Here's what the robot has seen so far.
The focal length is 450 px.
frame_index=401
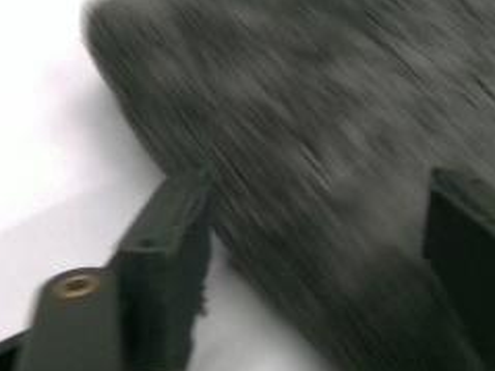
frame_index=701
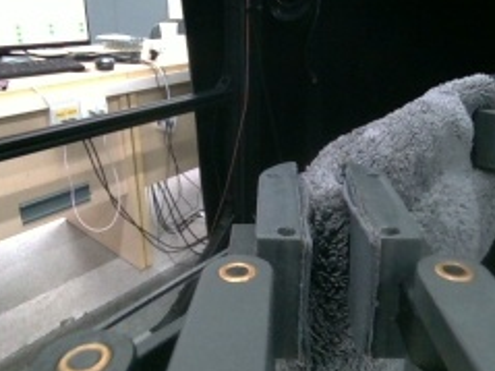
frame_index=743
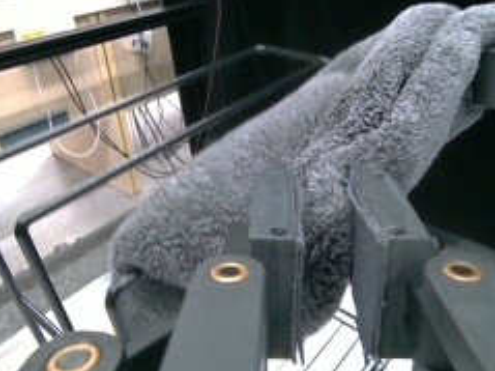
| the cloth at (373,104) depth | 0.129 m |
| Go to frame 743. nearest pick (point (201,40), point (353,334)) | point (353,334) |
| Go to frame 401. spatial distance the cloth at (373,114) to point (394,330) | 0.056 m |
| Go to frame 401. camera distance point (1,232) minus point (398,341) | 0.031 m |
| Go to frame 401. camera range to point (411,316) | 0.094 m |
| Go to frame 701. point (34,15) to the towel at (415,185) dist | 1.631 m |
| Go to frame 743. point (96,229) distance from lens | 1.587 m |
